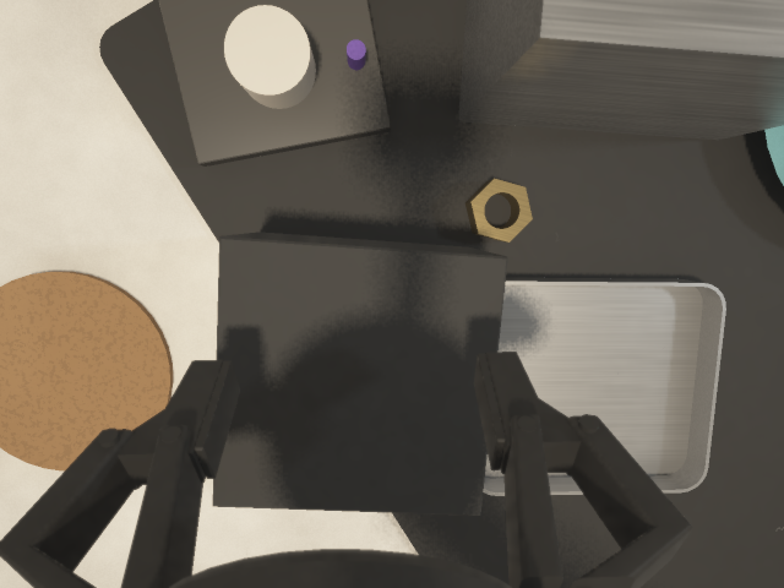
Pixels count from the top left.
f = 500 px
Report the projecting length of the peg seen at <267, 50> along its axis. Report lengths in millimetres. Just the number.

24

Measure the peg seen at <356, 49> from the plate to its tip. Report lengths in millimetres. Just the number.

14

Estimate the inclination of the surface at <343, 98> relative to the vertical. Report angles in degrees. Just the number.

90

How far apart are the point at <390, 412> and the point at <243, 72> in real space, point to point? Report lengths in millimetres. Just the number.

140

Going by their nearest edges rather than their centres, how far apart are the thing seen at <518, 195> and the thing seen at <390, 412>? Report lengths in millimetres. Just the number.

7

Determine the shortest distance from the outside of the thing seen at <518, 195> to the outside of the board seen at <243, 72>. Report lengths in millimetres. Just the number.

48

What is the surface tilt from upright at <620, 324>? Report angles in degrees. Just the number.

90

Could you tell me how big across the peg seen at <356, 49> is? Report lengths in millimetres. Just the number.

8

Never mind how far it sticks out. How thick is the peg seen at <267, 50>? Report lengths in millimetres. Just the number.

33

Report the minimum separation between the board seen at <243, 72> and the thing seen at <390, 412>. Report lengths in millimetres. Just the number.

34

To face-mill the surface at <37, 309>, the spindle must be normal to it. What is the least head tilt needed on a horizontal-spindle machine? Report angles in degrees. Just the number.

90

